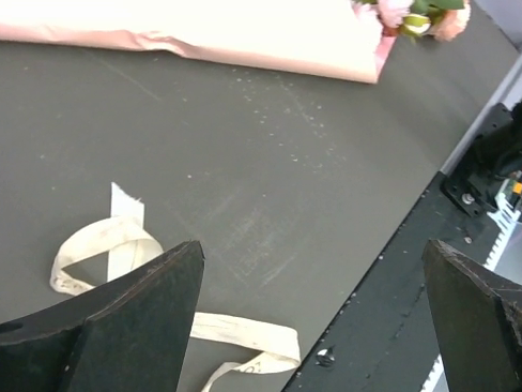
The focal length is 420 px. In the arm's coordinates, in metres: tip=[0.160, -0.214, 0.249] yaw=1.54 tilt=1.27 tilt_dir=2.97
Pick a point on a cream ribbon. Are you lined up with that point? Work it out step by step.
Cream ribbon: pixel (118, 235)
Spot straight below the gripper: (197, 312)
Gap right in the image ≈ -0.070 m
Gap up in the image ≈ 0.054 m
Image right, in the arm's axes = (cos(yaw), sin(yaw)) = (cos(1.54), sin(1.54)) = (0.031, 1.000)
Image up, in the arm's axes = (-sin(yaw), cos(yaw)) = (-1.000, 0.031)
Move = gap right × image right + gap up × image up = -0.070 × (0.031, 1.000) + 0.054 × (-1.000, 0.031) = (-0.056, -0.068) m
Goal = tip + move = (0.160, -0.214) + (-0.056, -0.068) = (0.104, -0.282) m
Distance to move = √((-0.056)² + (-0.068)²) = 0.088 m
Lined up (within 0.02 m)? 0.088 ≥ 0.02, so no
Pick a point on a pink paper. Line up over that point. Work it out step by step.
Pink paper: pixel (254, 3)
Spot straight below the gripper: (197, 312)
Gap right in the image ≈ 0.014 m
Gap up in the image ≈ 0.285 m
Image right, in the arm's axes = (cos(yaw), sin(yaw)) = (cos(1.54), sin(1.54)) = (0.031, 1.000)
Image up, in the arm's axes = (-sin(yaw), cos(yaw)) = (-1.000, 0.031)
Move = gap right × image right + gap up × image up = 0.014 × (0.031, 1.000) + 0.285 × (-1.000, 0.031) = (-0.285, 0.023) m
Goal = tip + move = (0.160, -0.214) + (-0.285, 0.023) = (-0.125, -0.191) m
Distance to move = √((-0.285)² + 0.023²) = 0.286 m
Lined up before moving (within 0.02 m)? 0.286 ≥ 0.02, so no
